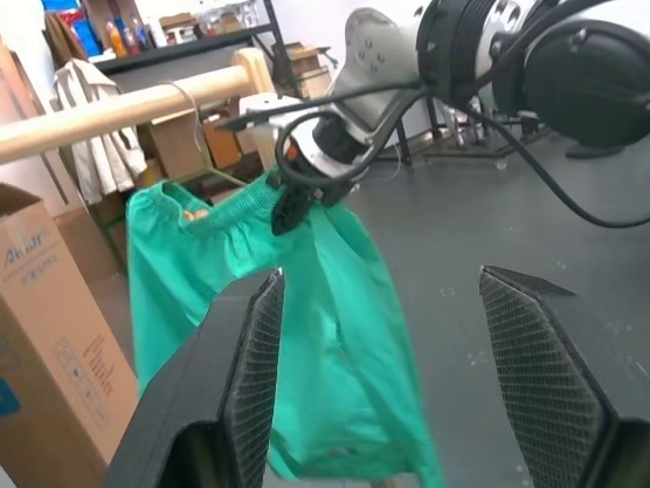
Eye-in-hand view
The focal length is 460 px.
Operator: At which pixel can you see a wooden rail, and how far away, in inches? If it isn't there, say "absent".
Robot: (111, 117), 19.0 in
